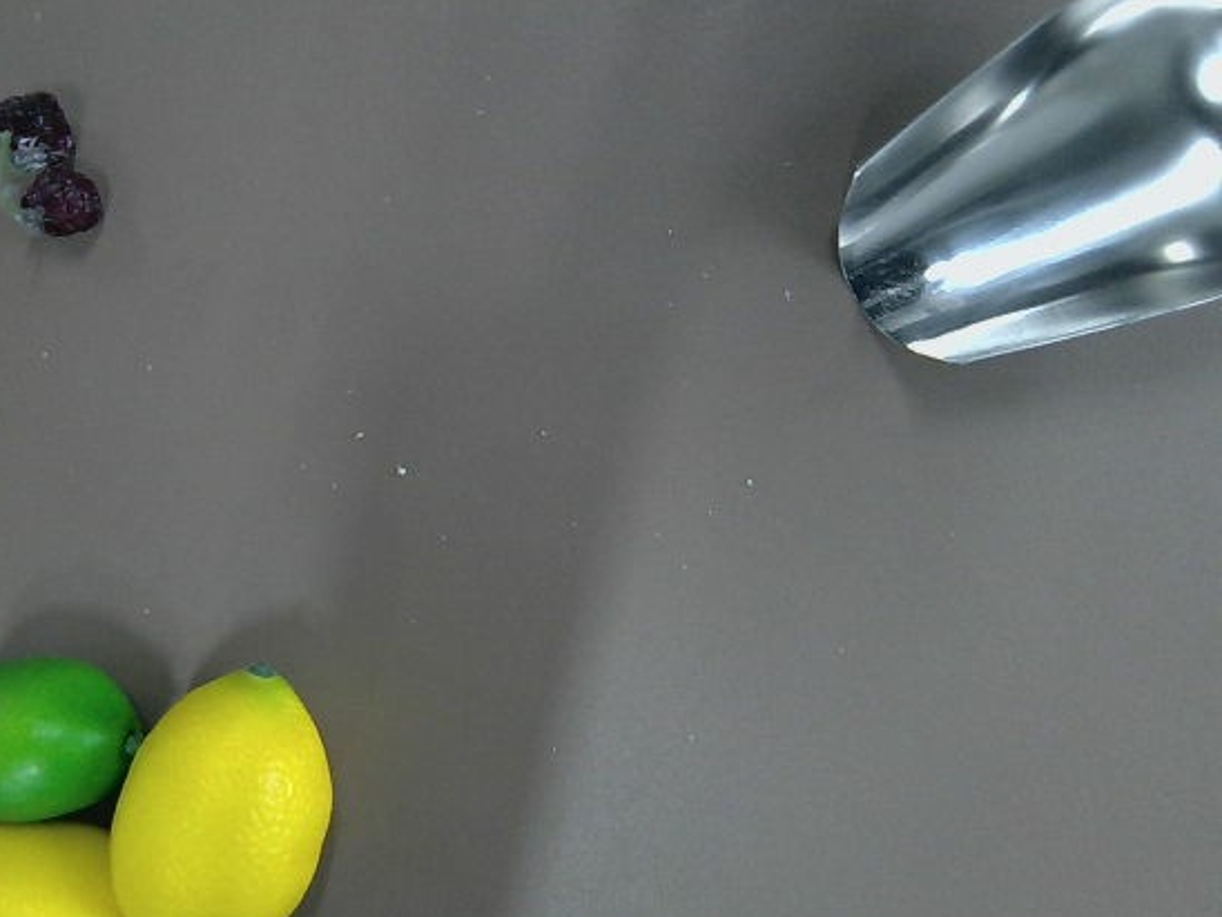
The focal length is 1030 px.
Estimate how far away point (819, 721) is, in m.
0.334
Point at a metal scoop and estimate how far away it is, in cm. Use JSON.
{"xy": [1046, 208], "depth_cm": 30.7}
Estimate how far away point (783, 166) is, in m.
0.338
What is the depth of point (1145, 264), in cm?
30.3
